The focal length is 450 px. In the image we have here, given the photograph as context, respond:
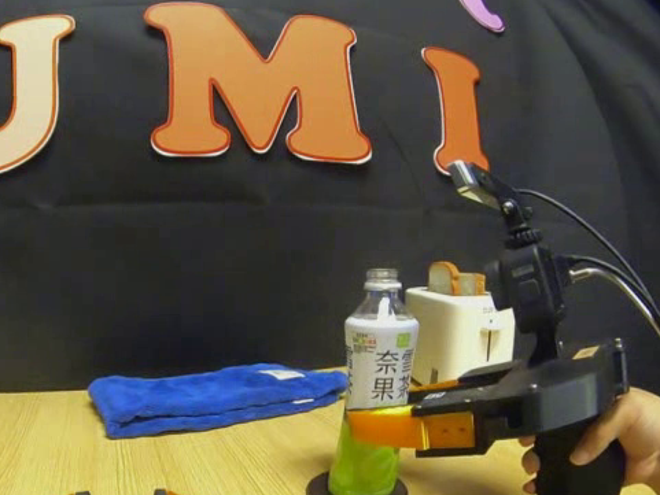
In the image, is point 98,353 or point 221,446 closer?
point 221,446

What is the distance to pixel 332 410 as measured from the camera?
1.845ft

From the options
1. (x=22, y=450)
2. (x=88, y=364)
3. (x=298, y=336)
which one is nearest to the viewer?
(x=22, y=450)

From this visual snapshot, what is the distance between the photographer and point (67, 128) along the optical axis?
0.53 m

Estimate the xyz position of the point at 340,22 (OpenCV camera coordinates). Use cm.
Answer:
(7.5, -45.7, 71.9)

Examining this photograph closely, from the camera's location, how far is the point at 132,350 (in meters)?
0.59

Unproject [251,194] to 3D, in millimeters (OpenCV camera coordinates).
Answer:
(-114, -91, 654)

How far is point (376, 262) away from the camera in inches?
29.07

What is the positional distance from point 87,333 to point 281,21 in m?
0.68

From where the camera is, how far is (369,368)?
1.054 feet

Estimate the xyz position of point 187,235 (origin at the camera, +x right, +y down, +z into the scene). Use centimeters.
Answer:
(-20.6, -2.2, 61.5)

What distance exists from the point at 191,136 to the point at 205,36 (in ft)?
0.66

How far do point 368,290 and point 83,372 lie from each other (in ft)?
1.58

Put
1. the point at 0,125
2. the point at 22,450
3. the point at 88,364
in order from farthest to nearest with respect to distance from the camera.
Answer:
the point at 88,364, the point at 0,125, the point at 22,450

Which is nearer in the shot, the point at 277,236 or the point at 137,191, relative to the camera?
the point at 137,191

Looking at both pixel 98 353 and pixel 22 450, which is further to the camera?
pixel 98 353

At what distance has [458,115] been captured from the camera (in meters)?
0.80

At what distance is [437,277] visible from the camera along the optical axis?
0.69 metres

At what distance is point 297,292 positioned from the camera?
691 mm

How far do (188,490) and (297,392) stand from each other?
0.25 metres

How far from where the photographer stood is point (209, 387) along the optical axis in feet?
1.79

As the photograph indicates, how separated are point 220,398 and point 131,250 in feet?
0.89

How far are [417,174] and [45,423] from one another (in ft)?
2.39
